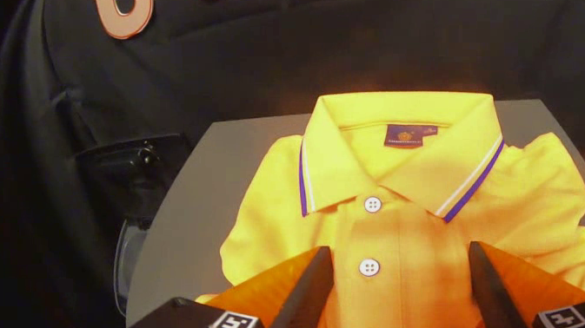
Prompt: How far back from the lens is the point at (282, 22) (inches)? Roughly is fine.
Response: Approximately 21 inches

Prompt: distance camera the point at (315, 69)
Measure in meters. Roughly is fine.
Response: Approximately 0.59 meters

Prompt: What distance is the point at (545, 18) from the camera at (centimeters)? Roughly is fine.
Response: Approximately 32 centimeters

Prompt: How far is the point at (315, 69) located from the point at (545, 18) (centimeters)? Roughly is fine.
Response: Approximately 51 centimeters

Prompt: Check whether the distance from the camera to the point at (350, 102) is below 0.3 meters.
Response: Yes

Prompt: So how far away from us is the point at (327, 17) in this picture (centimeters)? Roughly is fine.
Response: Approximately 49 centimeters

